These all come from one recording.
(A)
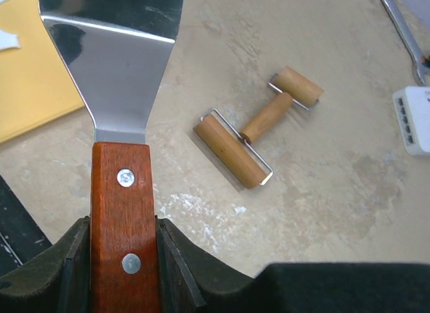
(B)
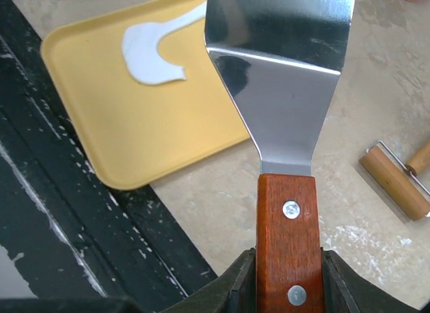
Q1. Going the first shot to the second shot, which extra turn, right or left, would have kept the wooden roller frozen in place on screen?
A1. right

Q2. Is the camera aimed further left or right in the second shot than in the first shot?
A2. left

